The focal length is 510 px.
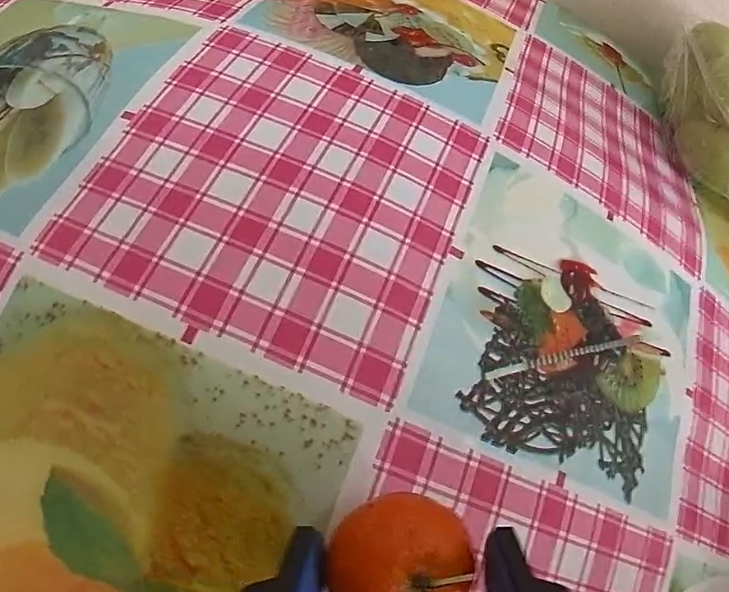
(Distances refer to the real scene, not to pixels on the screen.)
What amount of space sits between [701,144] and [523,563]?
0.853 ft

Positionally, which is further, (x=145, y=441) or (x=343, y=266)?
(x=343, y=266)

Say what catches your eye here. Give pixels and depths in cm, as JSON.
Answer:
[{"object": "tablecloth", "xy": [271, 177], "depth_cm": 16.6}, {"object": "orange", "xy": [400, 565], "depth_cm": 9.7}]

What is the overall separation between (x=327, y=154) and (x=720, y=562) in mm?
229

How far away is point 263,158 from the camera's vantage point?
0.17m

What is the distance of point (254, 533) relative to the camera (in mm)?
118

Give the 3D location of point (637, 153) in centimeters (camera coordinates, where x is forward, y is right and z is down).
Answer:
(24.5, 14.7, -8.7)

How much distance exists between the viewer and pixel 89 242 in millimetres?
140

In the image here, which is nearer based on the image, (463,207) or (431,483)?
(431,483)

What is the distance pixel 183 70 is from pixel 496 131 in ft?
0.43

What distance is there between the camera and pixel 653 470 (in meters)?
0.16

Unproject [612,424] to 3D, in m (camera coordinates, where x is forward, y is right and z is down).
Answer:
(0.164, 0.091, 0.044)

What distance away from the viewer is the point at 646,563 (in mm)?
144

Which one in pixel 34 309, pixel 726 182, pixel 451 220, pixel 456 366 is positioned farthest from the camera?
pixel 726 182

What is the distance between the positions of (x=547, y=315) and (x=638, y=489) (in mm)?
74

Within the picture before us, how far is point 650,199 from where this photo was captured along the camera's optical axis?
0.23 metres

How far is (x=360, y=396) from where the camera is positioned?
0.14 metres

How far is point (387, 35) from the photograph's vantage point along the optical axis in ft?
0.71
